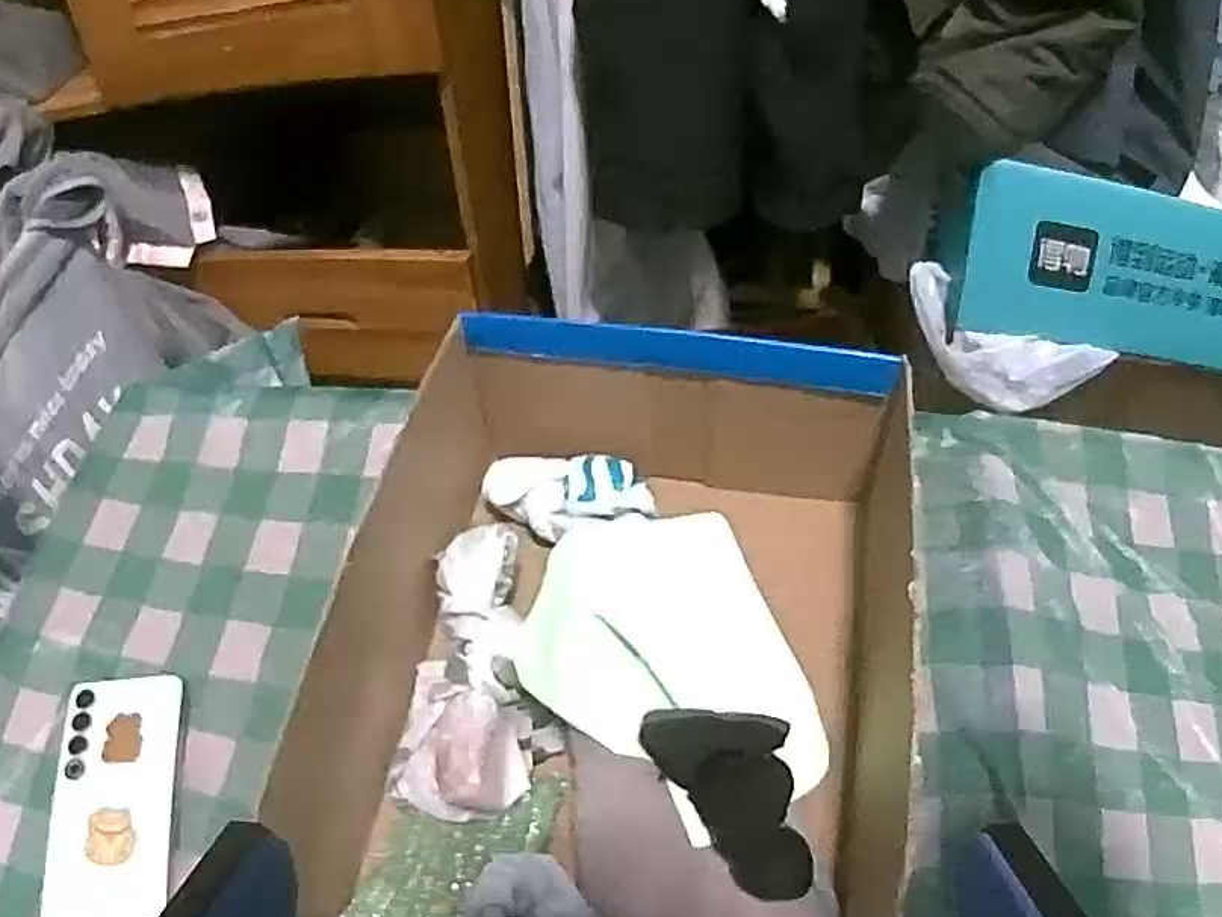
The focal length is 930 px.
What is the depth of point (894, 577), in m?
0.388
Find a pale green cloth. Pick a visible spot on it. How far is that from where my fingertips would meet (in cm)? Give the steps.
Where the fingertips would meet: pixel (619, 816), depth: about 13.1 cm
Pale green cloth: pixel (658, 631), depth: about 38.6 cm
Forward = object depth - fingertip depth = 38.6 - 13.1 = 25.5 cm
Right of the fingertips: about 1.6 cm
Down from the fingertips: about -1.1 cm
Distance = sqrt(forward^2 + right^2 + down^2) = sqrt(25.5^2 + 1.6^2 + (-1.1)^2) = 25.6 cm
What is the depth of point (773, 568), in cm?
48.9
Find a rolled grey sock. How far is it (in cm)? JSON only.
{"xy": [533, 914], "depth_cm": 34.2}
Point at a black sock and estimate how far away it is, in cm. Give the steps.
Location: (726, 790)
Opposite edges: (708, 712), (746, 891)
Apparent size = sqrt((746 - 708)^2 + (891 - 712)^2) = 183 px
Actual size: about 7.5 cm
Depth = focal length * actual size / apparent size = 930 * 7.5 / 183 = 38.1 cm
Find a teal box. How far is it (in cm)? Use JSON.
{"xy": [1142, 291], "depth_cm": 61.3}
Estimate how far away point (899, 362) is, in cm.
41.8
